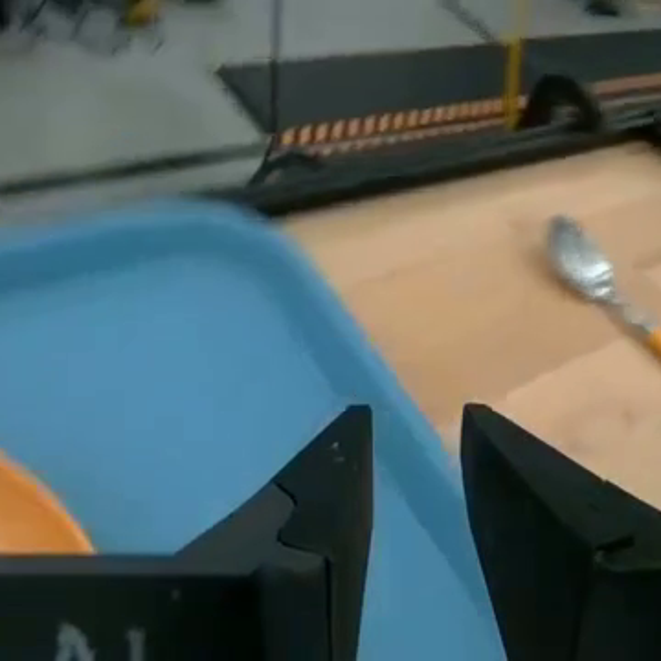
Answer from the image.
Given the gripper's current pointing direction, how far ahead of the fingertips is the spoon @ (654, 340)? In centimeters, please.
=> roughly 24.4 cm
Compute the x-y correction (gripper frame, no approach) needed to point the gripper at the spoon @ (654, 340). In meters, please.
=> right by 0.166 m, down by 0.071 m
